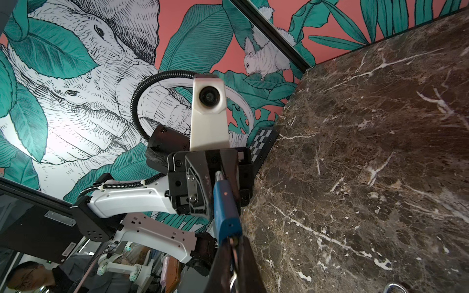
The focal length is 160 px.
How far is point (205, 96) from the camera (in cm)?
17.1
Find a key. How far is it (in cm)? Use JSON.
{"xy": [233, 247], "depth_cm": 8.1}
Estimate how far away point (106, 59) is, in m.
0.591
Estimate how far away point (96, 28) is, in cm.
56.7
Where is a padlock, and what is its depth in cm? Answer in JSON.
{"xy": [224, 210], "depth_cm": 9.4}
